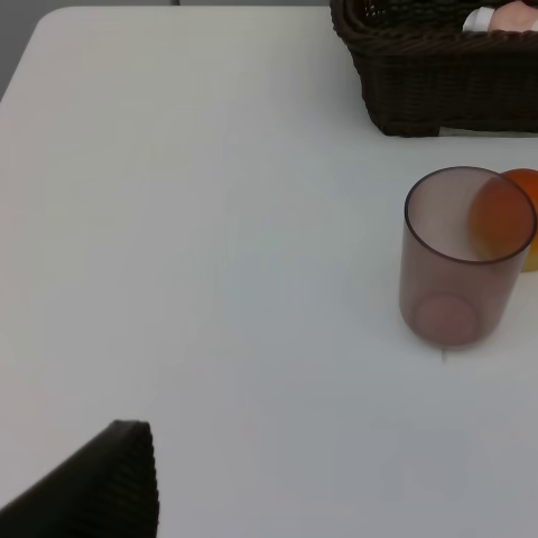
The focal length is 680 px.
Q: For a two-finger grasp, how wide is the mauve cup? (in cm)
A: 6.4 cm
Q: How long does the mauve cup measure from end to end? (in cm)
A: 10.7 cm
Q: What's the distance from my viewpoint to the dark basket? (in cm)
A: 47.0 cm
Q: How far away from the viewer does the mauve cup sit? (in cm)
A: 40.7 cm
